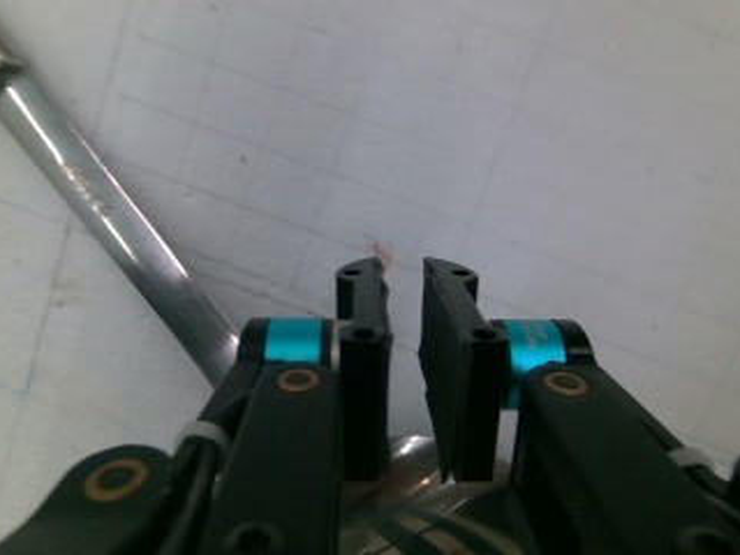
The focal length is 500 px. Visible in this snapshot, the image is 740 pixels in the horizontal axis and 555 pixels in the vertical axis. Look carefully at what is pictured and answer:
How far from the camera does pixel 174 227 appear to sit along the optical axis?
6.48 inches

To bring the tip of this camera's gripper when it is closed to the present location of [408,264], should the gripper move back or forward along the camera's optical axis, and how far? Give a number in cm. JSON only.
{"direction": "forward", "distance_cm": 5.1}

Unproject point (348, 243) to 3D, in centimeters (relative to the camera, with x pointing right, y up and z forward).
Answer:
(-0.7, 1.1, 16.4)

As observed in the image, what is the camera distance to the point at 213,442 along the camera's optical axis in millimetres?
63

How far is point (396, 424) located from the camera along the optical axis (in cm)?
17.2

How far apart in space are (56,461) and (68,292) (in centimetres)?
6.3

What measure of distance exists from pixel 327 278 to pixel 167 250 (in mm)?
54

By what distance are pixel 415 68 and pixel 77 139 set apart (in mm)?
112

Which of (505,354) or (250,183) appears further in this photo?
(250,183)

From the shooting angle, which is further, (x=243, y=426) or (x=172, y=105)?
(x=172, y=105)

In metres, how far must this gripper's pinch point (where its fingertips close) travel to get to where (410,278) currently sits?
0.052

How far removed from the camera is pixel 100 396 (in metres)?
0.174

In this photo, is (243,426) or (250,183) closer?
(243,426)

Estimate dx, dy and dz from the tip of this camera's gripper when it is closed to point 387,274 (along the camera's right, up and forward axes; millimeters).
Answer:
(0, 9, 51)

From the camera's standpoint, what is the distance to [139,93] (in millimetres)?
159

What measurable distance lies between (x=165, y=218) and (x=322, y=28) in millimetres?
79

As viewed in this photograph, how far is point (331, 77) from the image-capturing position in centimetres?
15.7

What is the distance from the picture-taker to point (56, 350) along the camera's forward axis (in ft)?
0.563

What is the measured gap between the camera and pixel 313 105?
6.23 inches

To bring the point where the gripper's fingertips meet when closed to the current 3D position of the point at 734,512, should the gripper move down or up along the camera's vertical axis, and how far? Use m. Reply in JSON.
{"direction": "down", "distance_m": 0.017}

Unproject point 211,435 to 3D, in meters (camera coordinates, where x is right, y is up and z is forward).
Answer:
(-0.020, -0.020, 0.063)

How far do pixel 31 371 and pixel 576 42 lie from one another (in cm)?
21.2

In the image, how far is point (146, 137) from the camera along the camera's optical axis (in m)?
0.161

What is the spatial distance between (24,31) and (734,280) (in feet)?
0.793

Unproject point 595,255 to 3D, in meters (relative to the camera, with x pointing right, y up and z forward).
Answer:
(0.072, 0.007, 0.162)
